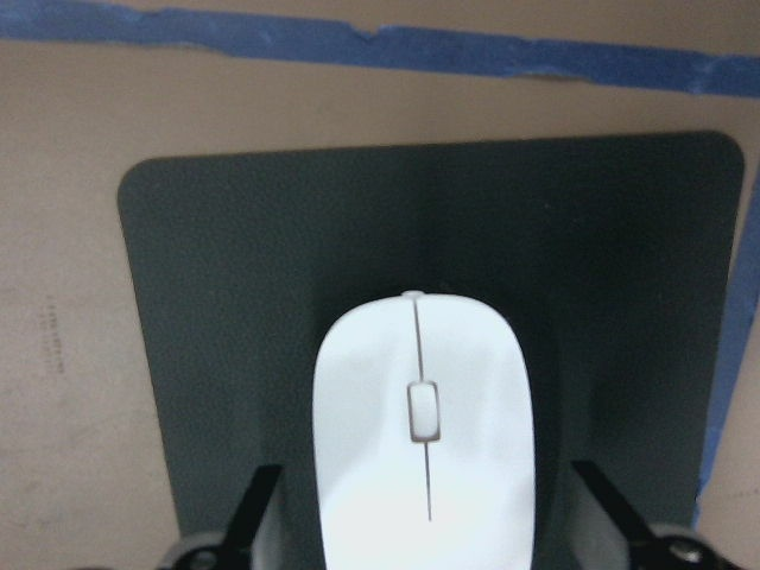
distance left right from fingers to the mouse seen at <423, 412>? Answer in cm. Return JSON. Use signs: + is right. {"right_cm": -0.2}
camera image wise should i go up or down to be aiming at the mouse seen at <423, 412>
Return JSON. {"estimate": "up"}
